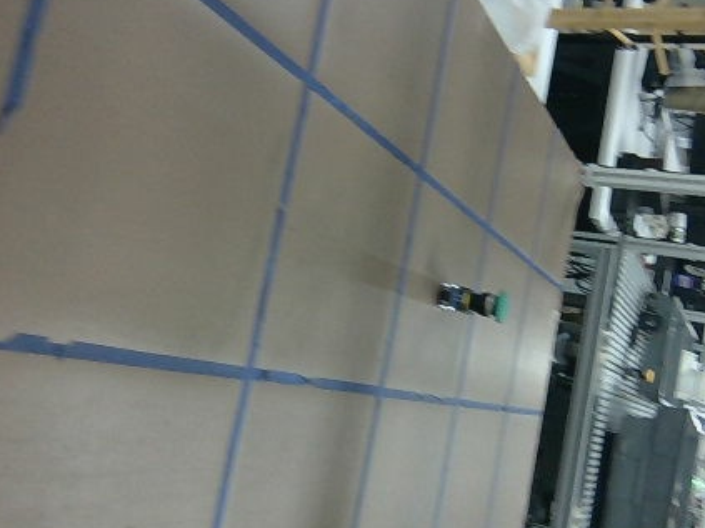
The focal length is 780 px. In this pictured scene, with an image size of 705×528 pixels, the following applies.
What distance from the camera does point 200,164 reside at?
54.2cm

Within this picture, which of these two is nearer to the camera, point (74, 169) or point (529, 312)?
point (74, 169)

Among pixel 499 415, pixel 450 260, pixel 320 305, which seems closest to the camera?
pixel 320 305

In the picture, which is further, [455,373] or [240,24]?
[455,373]

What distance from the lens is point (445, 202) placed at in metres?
0.902

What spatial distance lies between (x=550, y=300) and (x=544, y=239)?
136 millimetres

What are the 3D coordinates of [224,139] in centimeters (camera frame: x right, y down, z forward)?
(-8.9, -8.8, 56.0)

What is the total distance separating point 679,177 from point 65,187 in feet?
4.082

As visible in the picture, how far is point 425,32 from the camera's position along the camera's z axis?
2.639ft

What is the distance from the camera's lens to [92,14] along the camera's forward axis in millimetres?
451

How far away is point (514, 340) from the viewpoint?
3.886ft

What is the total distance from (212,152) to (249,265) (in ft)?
0.311

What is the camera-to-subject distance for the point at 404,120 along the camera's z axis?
78.6cm

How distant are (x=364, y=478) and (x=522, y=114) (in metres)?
0.571

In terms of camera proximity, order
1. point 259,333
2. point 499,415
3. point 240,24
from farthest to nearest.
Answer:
point 499,415
point 259,333
point 240,24

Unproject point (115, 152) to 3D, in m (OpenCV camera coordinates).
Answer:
(-0.139, -0.066, 0.477)

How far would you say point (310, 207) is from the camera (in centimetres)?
66.5

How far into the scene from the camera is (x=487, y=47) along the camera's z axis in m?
0.950

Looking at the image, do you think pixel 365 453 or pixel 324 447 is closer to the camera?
pixel 324 447

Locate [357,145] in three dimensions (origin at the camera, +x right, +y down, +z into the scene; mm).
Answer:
(5, -108, 719)

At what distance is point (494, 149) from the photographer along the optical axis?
102.0 centimetres

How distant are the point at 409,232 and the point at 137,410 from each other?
40.0 cm

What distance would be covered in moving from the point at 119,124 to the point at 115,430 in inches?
7.41
